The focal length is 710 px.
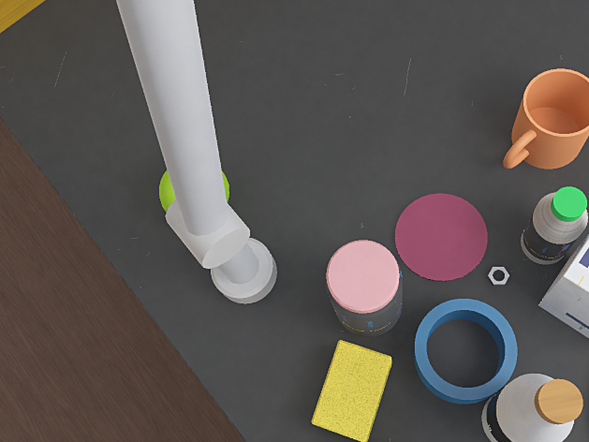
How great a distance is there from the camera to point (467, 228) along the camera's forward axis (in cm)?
77.0

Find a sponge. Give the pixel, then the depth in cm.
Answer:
(352, 390), 69.7 cm

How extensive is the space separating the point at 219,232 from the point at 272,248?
20.2 centimetres

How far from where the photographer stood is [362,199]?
0.80m

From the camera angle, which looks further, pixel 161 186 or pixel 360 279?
pixel 161 186

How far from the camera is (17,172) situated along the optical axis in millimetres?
1727

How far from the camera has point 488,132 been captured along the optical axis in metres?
0.81

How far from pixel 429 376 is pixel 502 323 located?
0.293 feet

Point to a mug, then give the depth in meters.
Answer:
(555, 112), 0.799 meters

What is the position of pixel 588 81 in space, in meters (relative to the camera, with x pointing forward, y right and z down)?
(0.721, 0.304, -0.145)

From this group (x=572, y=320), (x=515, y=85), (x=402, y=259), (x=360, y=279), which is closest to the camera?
(x=360, y=279)

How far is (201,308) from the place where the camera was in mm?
788

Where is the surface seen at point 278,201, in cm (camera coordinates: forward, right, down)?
(81.7, -1.8, -2.2)

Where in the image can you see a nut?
(500, 271)

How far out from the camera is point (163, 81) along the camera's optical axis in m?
0.41

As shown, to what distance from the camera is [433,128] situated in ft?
2.69

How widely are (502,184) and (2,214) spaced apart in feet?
4.25

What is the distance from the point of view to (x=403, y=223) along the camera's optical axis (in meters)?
0.78

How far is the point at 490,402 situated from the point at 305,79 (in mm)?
434
